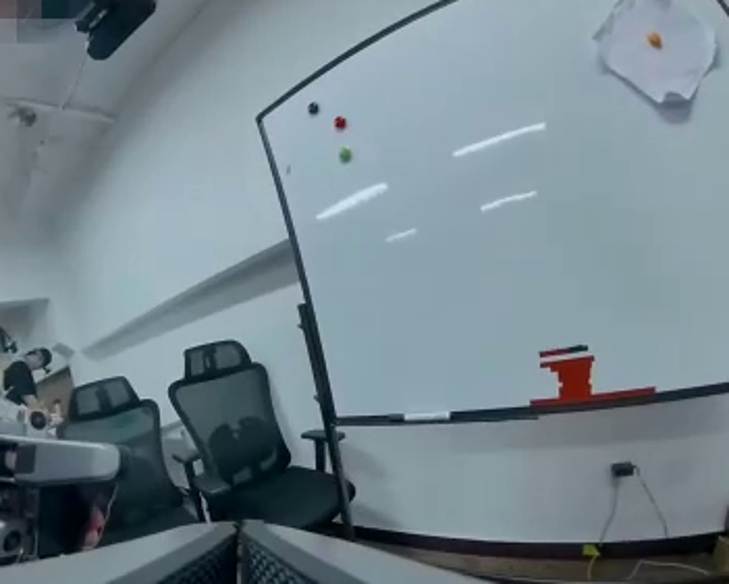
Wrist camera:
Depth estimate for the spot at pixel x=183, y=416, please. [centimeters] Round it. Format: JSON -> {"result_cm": 109}
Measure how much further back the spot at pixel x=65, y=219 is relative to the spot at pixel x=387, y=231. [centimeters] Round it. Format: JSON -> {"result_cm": 141}
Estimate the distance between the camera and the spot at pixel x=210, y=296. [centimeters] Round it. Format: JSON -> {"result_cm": 157}
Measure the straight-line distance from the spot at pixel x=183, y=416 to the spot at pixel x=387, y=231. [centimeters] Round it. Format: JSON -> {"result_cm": 108}
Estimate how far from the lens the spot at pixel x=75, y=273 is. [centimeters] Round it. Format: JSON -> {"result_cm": 208}
